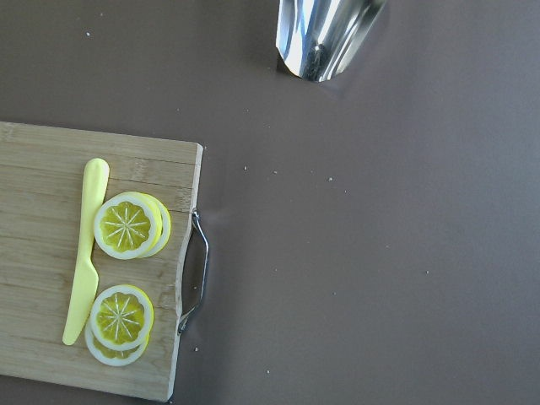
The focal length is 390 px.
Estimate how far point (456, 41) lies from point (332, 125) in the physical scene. Around 13.8cm.
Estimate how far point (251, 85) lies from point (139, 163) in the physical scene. Around 12.9cm.
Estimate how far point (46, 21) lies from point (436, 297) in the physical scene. Around 46.5cm.
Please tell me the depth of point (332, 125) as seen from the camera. It's roughly 36.8cm from the lens.
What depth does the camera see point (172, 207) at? It's roughly 35.9cm from the lens.
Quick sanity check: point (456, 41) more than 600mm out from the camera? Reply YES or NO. NO
